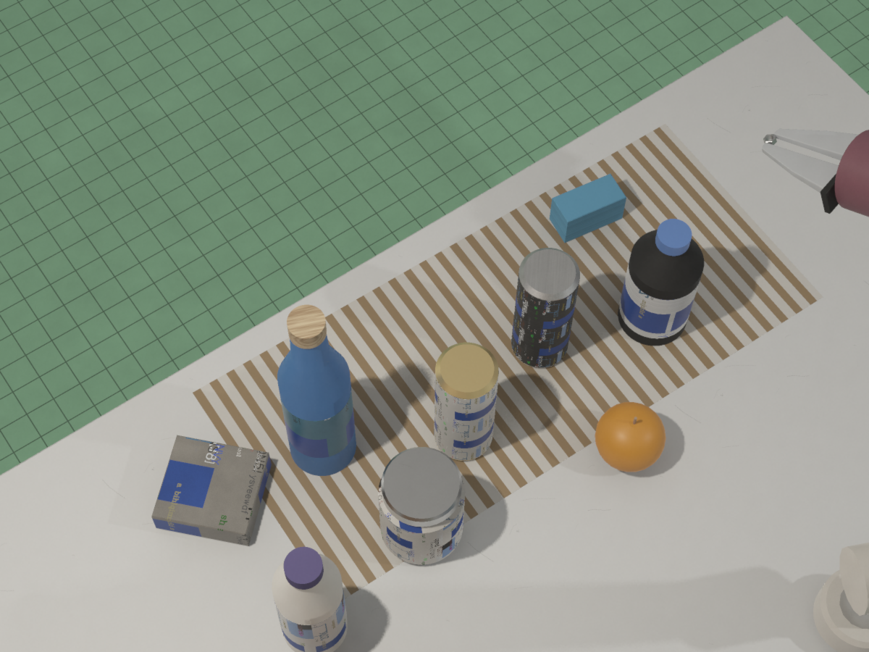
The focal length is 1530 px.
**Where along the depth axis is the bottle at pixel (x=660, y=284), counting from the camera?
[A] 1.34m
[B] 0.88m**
[A] 1.34m

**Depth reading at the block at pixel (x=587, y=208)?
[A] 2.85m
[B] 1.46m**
[B] 1.46m

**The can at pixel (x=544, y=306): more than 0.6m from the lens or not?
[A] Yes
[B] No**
[A] Yes

